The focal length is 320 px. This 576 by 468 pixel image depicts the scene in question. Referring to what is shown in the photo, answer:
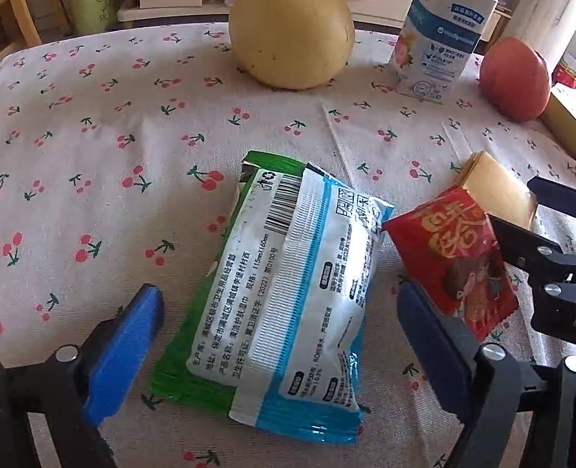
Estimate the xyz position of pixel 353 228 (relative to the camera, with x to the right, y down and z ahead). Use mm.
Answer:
(25, -2, 124)

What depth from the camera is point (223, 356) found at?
9.8cm

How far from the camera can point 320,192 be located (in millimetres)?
130

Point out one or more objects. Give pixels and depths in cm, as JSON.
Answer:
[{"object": "blue-and-green wrapper", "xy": [285, 308], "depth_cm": 10.6}, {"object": "table", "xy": [76, 151], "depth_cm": 14.8}, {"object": "pear", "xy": [292, 28], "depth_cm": 15.0}]

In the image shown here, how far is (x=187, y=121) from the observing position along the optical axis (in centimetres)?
16.9

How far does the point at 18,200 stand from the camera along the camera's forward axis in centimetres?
12.7

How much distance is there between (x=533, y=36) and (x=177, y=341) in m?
1.882

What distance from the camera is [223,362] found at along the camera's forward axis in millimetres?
98

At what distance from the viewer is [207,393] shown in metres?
0.097

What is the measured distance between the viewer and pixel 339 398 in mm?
98

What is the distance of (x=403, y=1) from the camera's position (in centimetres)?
100.9

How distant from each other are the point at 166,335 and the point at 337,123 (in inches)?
5.89

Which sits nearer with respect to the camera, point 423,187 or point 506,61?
point 423,187

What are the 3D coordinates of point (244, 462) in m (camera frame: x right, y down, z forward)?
(-0.015, 0.084, 0.094)

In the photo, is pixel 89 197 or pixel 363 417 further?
pixel 89 197

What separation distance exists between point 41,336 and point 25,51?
11.25 inches

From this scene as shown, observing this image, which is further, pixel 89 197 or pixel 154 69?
pixel 154 69

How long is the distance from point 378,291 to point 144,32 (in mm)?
271
